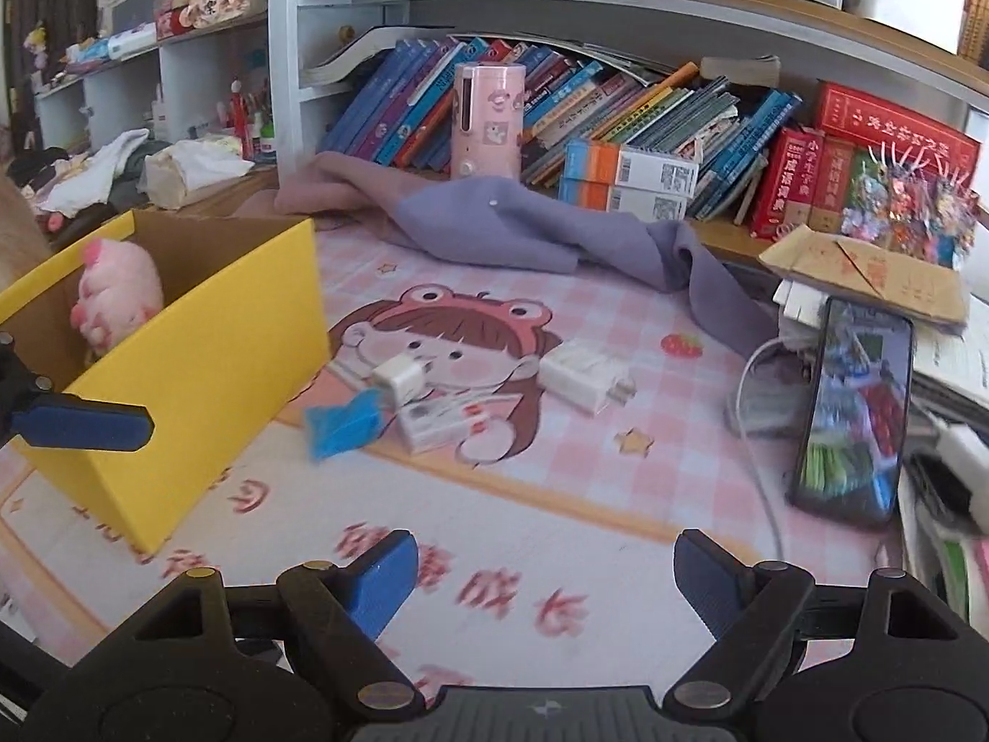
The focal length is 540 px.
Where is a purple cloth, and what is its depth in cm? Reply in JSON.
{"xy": [482, 221], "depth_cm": 51.7}
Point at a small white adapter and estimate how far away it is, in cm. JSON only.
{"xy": [583, 375], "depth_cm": 36.7}
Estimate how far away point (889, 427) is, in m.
0.312
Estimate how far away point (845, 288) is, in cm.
35.7
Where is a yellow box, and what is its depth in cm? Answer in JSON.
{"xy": [238, 339], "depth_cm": 29.1}
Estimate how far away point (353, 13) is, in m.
0.645
